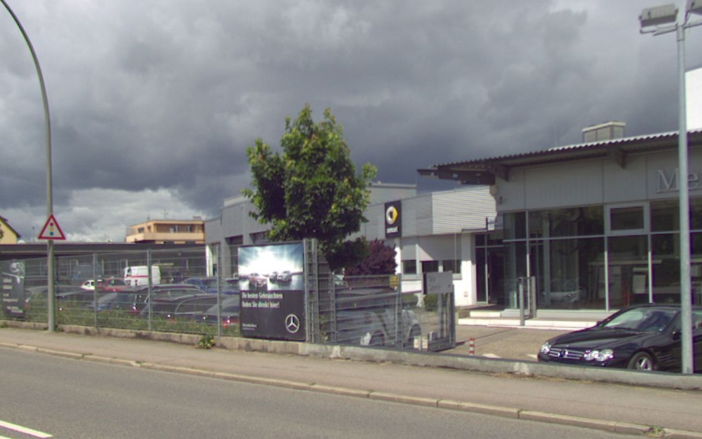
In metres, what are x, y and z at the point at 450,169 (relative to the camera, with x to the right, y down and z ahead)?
(3.24, -1.57, 23.10)

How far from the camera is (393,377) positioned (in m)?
9.90

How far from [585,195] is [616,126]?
593 centimetres

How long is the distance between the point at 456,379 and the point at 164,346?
7.50m

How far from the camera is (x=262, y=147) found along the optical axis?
1534 centimetres

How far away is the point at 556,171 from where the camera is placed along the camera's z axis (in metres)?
22.4

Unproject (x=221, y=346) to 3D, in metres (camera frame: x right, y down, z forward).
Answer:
(-2.67, 2.54, 13.84)

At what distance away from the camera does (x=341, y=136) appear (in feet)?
48.5

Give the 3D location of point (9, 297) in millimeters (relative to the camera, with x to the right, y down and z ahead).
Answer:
(-10710, 2335, 20450)

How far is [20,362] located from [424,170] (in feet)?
46.4

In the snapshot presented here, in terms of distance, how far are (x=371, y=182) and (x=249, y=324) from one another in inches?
169

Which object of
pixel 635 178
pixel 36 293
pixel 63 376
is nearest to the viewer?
pixel 63 376

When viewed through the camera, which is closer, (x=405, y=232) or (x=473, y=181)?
(x=473, y=181)

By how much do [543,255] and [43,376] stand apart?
19997mm

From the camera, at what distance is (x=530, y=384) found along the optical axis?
924 centimetres

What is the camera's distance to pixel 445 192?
95.6 ft

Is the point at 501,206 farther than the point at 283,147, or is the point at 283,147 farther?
the point at 501,206

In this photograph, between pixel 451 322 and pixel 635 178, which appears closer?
pixel 451 322

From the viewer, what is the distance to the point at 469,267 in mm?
29090

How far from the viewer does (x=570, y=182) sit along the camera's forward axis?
22077 millimetres

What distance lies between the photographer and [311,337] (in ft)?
41.7

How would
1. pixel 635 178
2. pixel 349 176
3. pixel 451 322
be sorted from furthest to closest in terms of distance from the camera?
pixel 635 178 → pixel 451 322 → pixel 349 176

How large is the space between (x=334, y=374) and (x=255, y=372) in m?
1.29
